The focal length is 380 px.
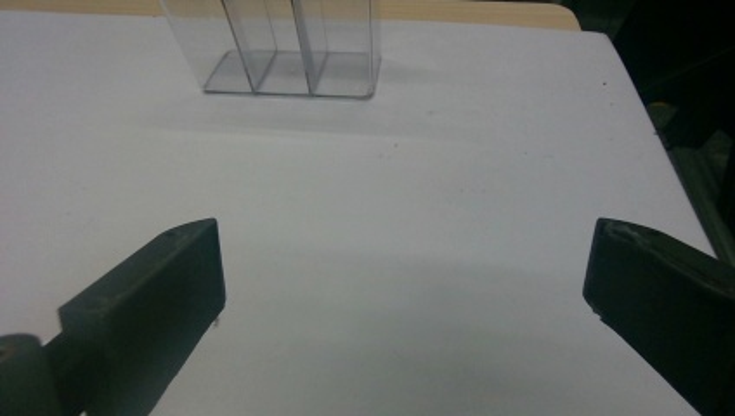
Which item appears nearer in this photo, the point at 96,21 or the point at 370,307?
the point at 370,307

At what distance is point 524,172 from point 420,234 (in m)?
0.074

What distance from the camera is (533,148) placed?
0.224 metres

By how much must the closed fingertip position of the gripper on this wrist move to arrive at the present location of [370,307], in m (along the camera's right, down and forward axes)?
(-0.007, 0.038, 0.057)

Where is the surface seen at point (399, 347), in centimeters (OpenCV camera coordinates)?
(1.4, 5.9, 15.8)

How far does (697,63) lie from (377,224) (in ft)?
3.716

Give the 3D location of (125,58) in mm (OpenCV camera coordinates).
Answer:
(-208, -129, 323)

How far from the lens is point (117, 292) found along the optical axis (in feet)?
0.199

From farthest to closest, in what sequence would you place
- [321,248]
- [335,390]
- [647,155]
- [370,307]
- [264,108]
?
[264,108] → [647,155] → [321,248] → [370,307] → [335,390]

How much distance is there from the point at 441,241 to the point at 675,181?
13.5 cm

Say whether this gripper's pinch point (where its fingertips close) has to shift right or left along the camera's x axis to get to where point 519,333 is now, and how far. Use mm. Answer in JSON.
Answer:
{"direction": "right", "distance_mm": 55}

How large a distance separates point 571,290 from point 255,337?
142 millimetres

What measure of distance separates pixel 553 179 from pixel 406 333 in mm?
121

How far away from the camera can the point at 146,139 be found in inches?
9.90

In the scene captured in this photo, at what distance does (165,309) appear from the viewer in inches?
2.67

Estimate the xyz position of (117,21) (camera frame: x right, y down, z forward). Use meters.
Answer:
(-0.247, -0.183, 0.369)

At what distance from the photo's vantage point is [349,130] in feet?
0.797

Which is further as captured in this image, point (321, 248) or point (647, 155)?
point (647, 155)

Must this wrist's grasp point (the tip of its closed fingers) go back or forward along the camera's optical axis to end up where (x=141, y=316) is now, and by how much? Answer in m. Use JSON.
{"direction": "back", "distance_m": 0.050}

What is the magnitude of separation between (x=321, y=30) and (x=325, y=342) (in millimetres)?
175

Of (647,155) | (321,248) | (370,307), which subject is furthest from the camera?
(647,155)

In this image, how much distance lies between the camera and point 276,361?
0.157m

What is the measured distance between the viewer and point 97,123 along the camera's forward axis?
26.6 cm

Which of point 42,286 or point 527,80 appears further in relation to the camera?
point 527,80

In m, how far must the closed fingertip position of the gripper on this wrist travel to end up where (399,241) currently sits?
0.078

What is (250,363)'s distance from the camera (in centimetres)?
15.8

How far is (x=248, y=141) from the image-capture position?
0.244 m
